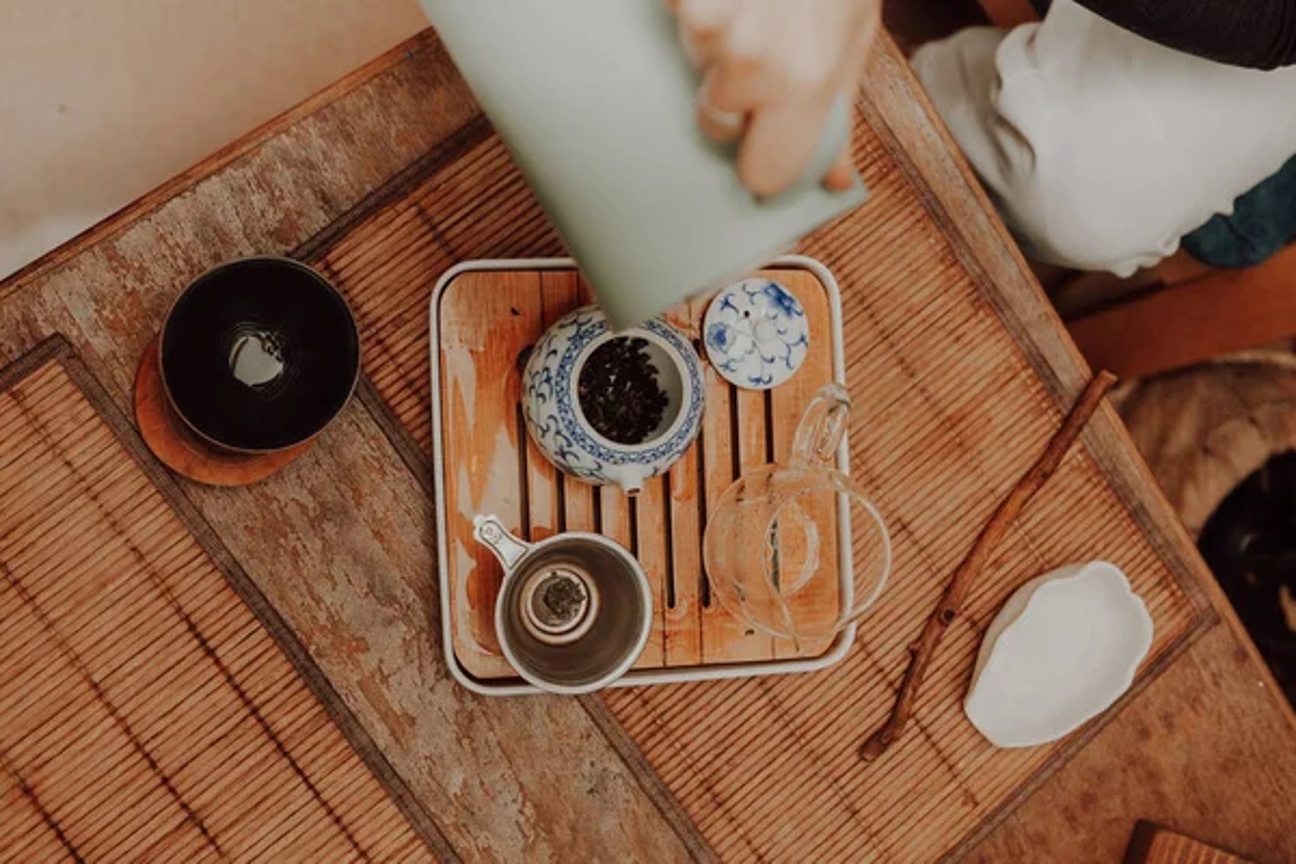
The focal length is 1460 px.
### Confirm or deny: the glass pitcher seen at (800, 538) is wider than 200 mm.
Options: No | Yes
No

### Width across the wooden tea tray seen at (558, 500), please.
Options: 290 mm | 181 mm
290 mm

### How far off is the black ceramic bowl seen at (260, 355) from whoever took this picture?
Options: 381 mm | 808 mm | 1711 mm | 180 mm
808 mm

